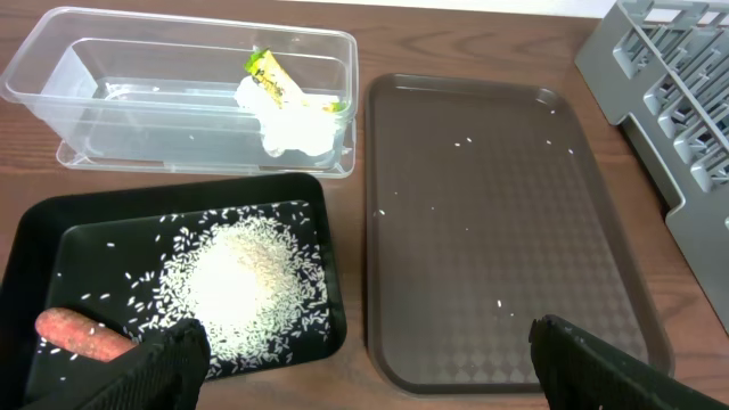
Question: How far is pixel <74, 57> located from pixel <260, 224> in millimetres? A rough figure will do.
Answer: 284 millimeters

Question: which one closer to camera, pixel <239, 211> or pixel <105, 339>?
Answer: pixel <105, 339>

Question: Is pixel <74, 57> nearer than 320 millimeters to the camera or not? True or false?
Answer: false

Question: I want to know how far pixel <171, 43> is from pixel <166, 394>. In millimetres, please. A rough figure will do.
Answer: 454 millimeters

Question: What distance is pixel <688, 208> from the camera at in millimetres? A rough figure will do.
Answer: 428 millimeters

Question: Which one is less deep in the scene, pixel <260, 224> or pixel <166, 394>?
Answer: pixel <166, 394>

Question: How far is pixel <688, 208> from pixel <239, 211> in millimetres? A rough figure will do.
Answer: 514 millimeters

